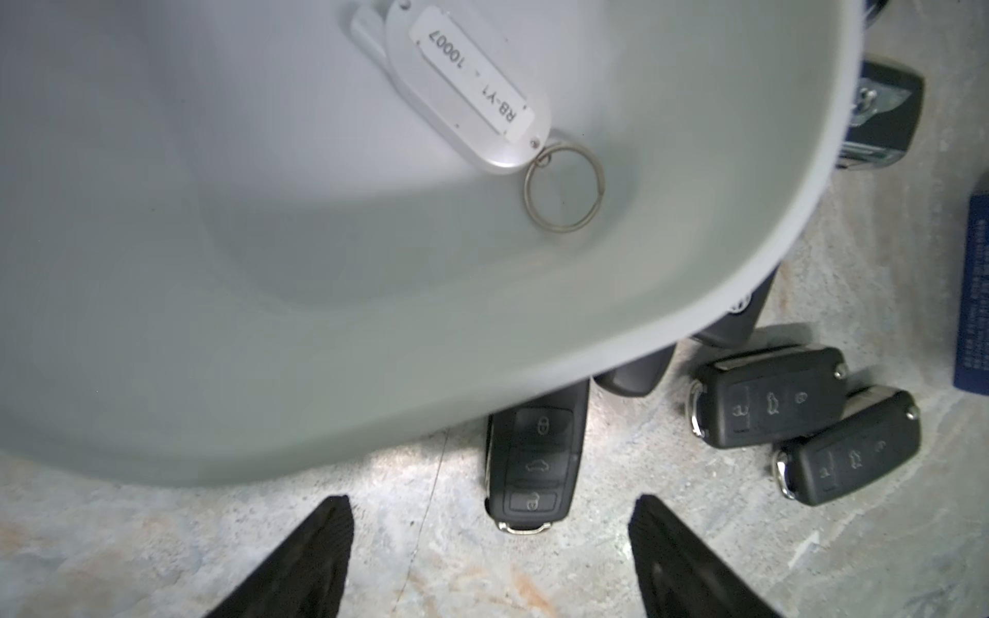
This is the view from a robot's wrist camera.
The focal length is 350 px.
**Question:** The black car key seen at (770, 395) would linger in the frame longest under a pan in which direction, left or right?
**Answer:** right

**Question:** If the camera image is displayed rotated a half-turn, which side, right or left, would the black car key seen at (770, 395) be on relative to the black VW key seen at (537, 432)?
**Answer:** left

